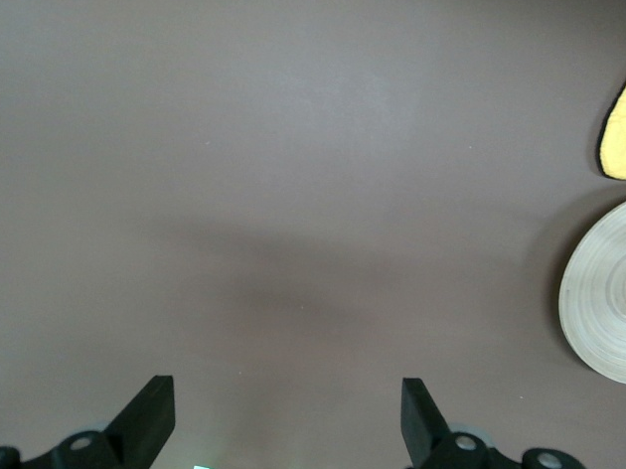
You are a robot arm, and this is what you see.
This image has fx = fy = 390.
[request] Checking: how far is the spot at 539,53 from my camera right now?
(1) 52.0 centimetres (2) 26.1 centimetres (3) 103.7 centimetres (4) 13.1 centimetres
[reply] 1
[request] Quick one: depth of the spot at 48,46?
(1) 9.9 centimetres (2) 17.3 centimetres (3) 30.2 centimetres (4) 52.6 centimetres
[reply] 4
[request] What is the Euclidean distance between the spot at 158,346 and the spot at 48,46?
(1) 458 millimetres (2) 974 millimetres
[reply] 1
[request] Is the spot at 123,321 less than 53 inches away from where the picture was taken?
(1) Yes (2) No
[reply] 1
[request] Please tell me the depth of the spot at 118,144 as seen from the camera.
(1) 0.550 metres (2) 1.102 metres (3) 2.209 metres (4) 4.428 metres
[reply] 1
